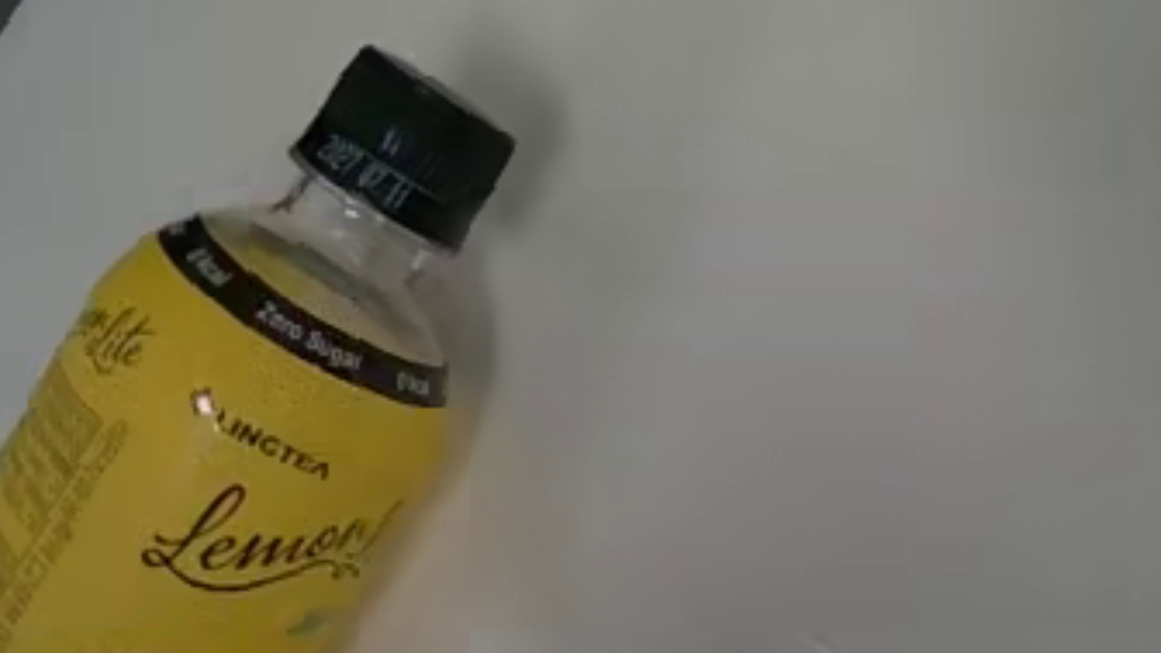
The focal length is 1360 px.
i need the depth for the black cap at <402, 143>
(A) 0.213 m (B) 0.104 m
A
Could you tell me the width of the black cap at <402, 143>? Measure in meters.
0.021 m
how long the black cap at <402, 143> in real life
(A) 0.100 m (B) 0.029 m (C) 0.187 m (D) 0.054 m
B
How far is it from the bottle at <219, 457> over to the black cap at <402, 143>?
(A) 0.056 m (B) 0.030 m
A
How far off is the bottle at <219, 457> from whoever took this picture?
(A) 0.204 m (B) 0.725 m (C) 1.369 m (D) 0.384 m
A
